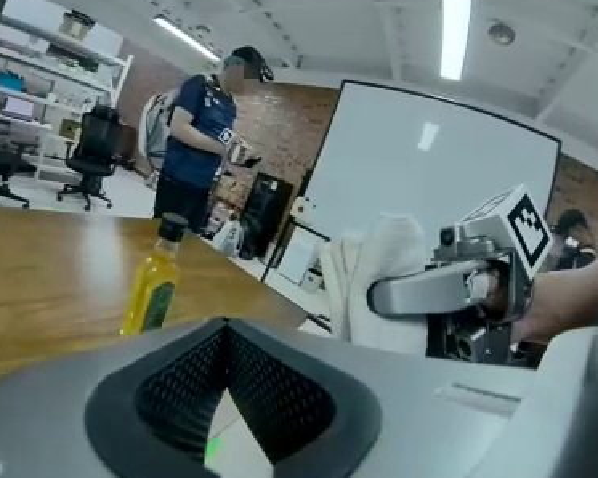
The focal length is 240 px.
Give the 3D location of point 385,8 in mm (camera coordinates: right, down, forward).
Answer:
(880, -1859, 1561)

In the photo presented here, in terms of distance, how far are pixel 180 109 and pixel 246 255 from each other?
2.14m

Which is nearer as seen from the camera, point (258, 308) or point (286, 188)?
point (258, 308)

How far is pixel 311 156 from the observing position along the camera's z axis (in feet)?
10.28

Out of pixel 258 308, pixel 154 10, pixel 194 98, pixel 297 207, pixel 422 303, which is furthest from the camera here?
pixel 154 10

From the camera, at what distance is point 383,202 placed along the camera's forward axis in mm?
1247

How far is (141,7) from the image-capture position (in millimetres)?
1916

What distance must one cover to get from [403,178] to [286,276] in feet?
6.42

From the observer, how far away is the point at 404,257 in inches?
8.17

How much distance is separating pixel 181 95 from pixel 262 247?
7.628 ft

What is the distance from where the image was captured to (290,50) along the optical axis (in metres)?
2.88

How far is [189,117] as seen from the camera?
95.7cm

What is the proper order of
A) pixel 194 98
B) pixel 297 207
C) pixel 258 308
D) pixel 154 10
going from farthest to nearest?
1. pixel 154 10
2. pixel 297 207
3. pixel 194 98
4. pixel 258 308

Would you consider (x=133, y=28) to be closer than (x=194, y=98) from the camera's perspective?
No

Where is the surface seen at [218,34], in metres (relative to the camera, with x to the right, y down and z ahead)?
(-1.025, -3.087, 2.743)

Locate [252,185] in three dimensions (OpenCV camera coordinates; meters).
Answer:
(-0.610, -0.725, 3.180)

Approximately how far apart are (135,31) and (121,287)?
4.27 m

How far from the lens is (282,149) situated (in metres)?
3.26

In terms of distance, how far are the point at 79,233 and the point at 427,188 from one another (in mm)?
1390

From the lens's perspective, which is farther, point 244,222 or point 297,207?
point 244,222

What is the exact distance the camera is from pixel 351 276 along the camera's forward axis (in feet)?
0.69

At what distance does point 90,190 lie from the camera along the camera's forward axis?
2.06 m

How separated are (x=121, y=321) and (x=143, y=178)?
4951 mm
